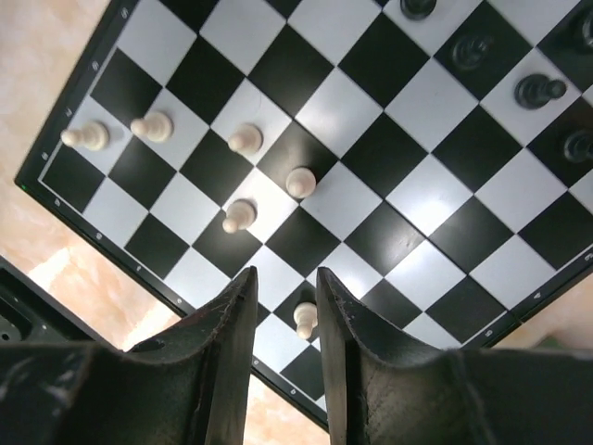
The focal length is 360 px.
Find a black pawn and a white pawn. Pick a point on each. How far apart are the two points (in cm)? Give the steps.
Black pawn: at (536, 90), depth ≈ 15.9 cm
White pawn: at (91, 136), depth ≈ 19.5 cm
Difference in the image plane ≈ 21.8 cm
Depth difference = 19.5 - 15.9 = 3.6 cm
Straight-line distance = √(difference in the image plane² + depth difference²) = √(21.8² + 3.6²) = 22.1 cm
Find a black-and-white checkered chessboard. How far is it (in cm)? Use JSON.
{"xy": [447, 210], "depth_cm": 19.0}
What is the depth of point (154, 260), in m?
0.223
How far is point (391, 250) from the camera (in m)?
0.200
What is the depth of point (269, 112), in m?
0.187
